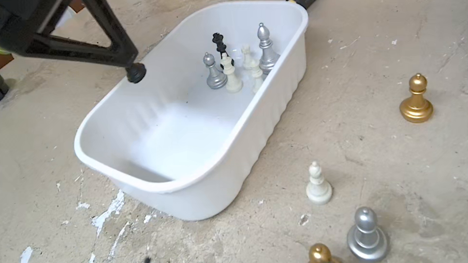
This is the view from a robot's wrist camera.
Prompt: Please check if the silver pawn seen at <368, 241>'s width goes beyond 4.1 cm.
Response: No

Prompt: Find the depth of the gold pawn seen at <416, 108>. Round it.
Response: 28 cm

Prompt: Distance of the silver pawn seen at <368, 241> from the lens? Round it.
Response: 21 cm

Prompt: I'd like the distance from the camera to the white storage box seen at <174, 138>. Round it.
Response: 35 cm

